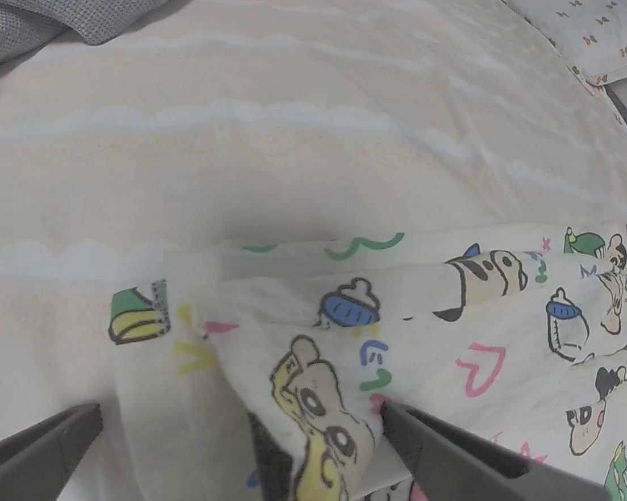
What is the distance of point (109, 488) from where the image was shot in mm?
57

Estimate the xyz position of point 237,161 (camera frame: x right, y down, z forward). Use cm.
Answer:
(-3.1, -3.8, 11.8)

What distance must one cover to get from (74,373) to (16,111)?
15.2 cm

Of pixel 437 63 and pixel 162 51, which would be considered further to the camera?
pixel 437 63

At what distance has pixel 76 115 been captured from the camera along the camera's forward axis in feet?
0.36

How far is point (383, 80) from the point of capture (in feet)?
0.58

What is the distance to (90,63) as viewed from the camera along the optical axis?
127mm

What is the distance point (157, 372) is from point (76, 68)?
182 mm

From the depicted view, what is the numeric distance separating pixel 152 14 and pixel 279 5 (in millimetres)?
102

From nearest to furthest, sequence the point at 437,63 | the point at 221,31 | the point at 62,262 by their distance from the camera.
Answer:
the point at 62,262 < the point at 221,31 < the point at 437,63

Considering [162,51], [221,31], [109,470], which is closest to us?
[109,470]

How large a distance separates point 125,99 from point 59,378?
13.3 centimetres

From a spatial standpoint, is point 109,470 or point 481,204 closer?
point 109,470

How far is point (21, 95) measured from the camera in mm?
105

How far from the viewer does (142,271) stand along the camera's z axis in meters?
0.09

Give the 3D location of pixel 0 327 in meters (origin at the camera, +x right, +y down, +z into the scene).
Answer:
(-0.107, 0.027, 0.063)

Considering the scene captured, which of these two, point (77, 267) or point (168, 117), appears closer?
point (77, 267)

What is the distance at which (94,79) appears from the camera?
0.399 ft

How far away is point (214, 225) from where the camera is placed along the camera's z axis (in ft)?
0.34

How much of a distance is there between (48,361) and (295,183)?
0.11 m

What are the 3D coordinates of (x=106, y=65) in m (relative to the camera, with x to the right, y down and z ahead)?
(-0.115, -0.113, 0.128)

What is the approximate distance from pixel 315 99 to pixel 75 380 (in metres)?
0.16

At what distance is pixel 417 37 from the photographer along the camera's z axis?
23.4 centimetres
